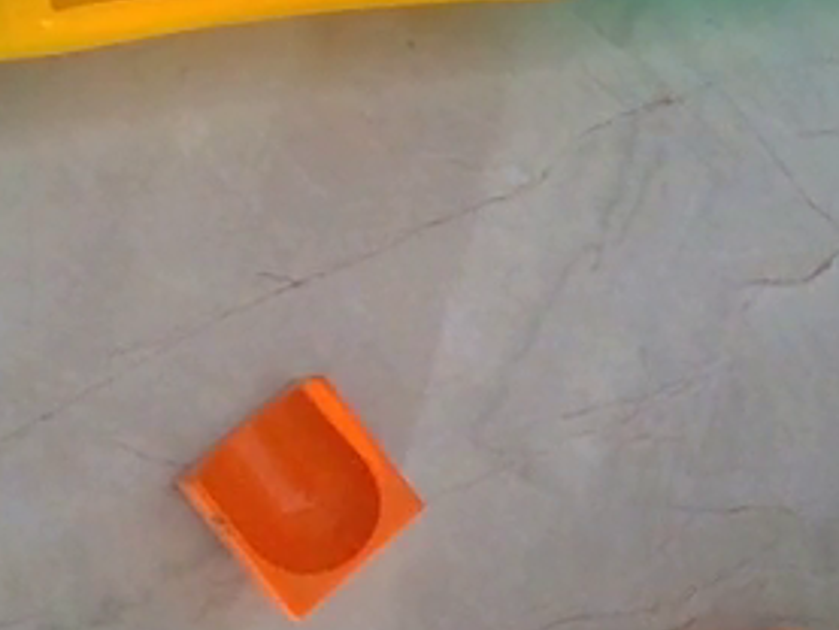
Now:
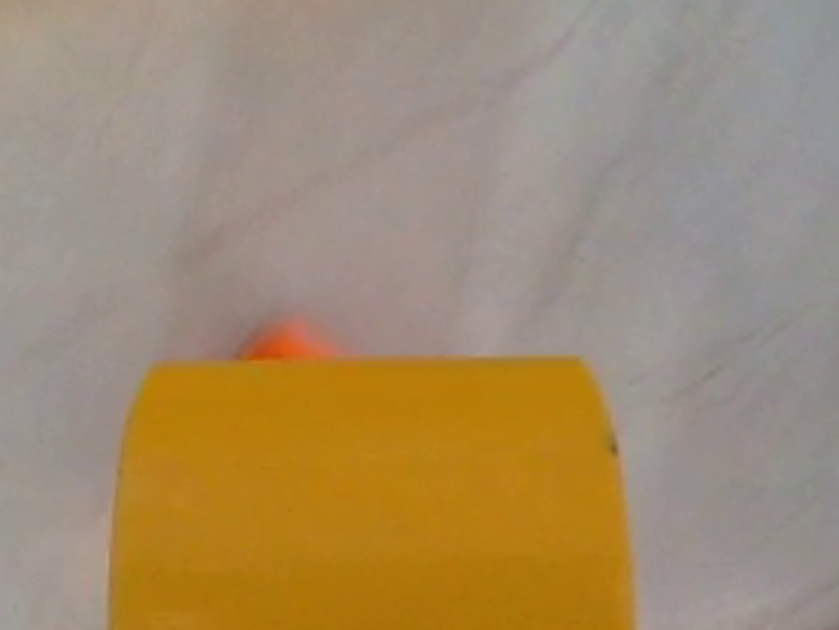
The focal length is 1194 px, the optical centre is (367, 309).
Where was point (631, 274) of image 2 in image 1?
[581, 338]
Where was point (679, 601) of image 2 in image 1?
[603, 579]
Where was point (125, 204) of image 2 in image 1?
[245, 247]
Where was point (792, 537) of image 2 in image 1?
[684, 541]
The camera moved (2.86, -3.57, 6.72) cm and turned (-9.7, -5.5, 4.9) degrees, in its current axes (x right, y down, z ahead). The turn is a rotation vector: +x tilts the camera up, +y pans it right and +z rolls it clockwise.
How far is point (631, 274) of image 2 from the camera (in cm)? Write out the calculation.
In image 1: (581, 338)
Lens distortion: small
Without the rotation = (581, 338) rotated by (9.7, 5.5, -4.9) degrees = (698, 109)
Shift in y = 109 − 274 = -165 px
Pixels from centre = 109 − 309 = -200 px
Depth = (focal length × move down − pixels from centre × move ahead) / shift = (1194 × (-3.57) − (-200) × 6.72) / (-165) = (-4262.58 − (-1344)) / (-165) = -2918.58 / (-165) = 17.7 cm
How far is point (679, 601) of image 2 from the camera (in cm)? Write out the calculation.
In image 1: (603, 579)
Lens distortion: small
Without the rotation = (603, 579) rotated by (9.7, 5.5, -4.9) degrees = (732, 351)
Shift in y = 351 − 601 = -250 px
Pixels from centre = 351 − 309 = 42 px
Depth = (focal length × move down − pixels from centre × move ahead) / shift = (1194 × (-3.57) − 42 × 6.72) / (-250) = (-4262.58 − 282.24) / (-250) = -4544.82 / (-250) = 18.2 cm
